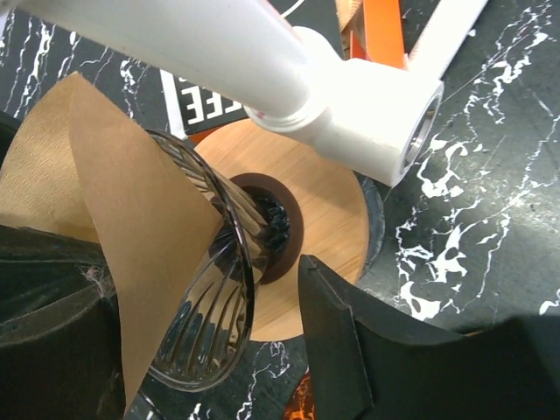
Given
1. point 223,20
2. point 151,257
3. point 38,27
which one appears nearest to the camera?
point 223,20

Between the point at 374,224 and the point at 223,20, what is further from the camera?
the point at 374,224

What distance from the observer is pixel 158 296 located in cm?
11.8

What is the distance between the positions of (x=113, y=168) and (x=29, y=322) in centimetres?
4.8

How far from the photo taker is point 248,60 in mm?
91

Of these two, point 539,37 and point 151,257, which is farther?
point 539,37

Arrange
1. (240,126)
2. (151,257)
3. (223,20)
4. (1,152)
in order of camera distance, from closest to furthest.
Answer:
(223,20), (151,257), (1,152), (240,126)

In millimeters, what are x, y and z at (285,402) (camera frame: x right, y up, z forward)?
(4, -159, 312)

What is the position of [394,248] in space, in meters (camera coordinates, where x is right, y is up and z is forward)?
(0.080, -0.028, 0.278)

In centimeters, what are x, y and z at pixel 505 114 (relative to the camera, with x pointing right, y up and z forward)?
(14.1, 6.0, 25.2)

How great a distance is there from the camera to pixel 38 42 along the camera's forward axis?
45.1 cm

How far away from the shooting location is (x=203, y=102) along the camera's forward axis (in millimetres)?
284

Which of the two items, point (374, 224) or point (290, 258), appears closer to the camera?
point (290, 258)

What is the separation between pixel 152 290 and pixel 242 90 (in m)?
0.066

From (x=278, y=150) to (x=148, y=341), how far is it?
4.60 inches

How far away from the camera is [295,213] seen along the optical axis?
19.4 cm

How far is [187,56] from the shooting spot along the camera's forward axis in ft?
0.260

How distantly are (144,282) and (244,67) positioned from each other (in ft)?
0.223

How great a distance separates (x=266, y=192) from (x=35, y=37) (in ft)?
1.467

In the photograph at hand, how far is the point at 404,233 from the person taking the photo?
276 millimetres

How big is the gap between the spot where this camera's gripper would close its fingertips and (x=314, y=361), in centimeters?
5.4

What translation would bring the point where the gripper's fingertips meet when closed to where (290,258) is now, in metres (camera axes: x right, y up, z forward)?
(0.027, -0.006, 0.047)

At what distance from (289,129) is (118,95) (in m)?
0.336

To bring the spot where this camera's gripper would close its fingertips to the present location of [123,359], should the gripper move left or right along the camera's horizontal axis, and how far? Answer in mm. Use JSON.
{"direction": "left", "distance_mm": 21}

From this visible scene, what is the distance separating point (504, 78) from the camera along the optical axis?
0.252m

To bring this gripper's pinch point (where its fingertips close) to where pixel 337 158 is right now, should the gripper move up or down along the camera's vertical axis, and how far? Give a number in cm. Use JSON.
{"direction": "up", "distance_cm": 3.7}

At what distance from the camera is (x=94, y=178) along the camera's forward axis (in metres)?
0.100
